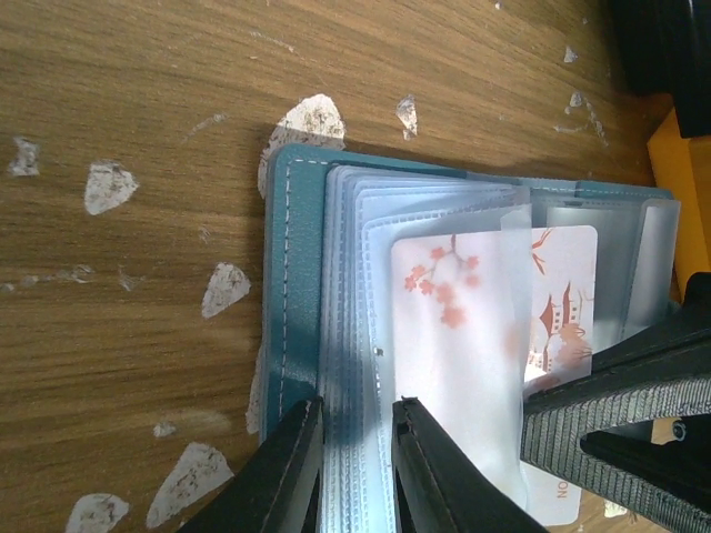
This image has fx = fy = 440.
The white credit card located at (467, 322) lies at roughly 11 cm from the camera.
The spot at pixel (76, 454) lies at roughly 7 cm from the camera.
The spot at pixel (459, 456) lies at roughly 7 cm from the camera.
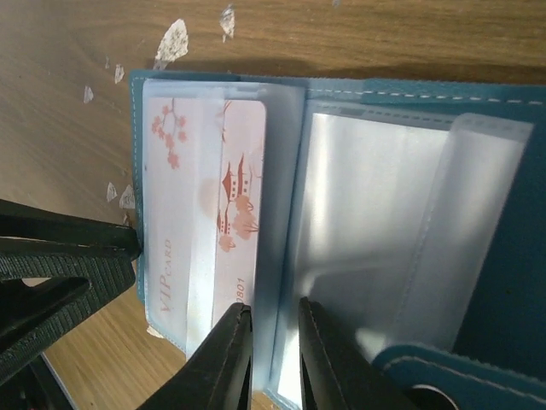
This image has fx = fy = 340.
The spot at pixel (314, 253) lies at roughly 9 cm from the camera.
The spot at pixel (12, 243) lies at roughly 11 cm from the camera.
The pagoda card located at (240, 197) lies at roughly 9 cm from the camera.
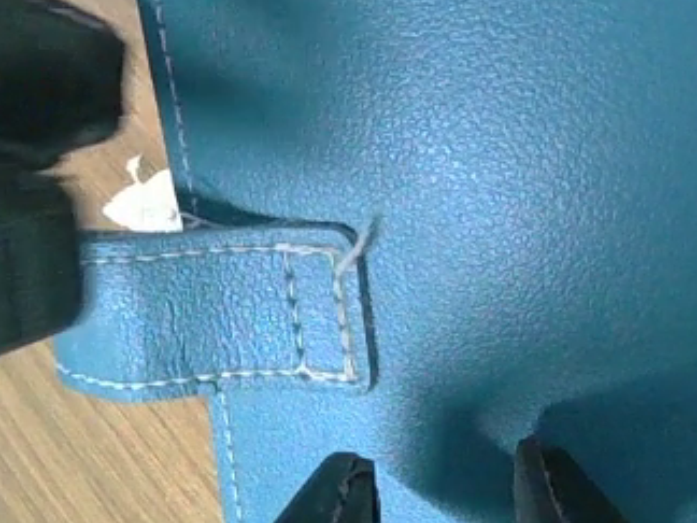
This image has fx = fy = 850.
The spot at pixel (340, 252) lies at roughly 10 cm from the camera.
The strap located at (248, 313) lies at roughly 10 cm from the camera.
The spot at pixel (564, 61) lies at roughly 8 cm from the camera.
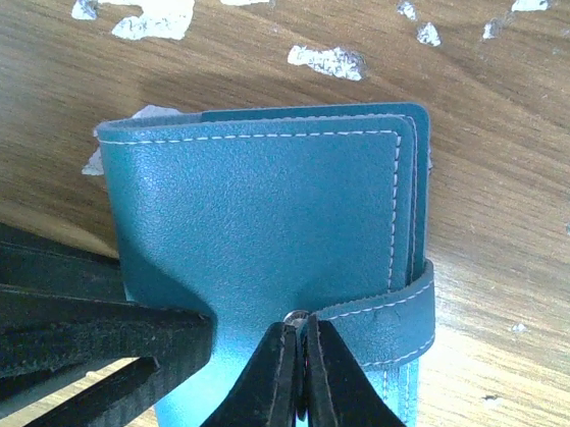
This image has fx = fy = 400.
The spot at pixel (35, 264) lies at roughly 10 cm from the camera.
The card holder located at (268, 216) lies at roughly 9 cm from the camera.
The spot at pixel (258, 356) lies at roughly 8 cm from the camera.
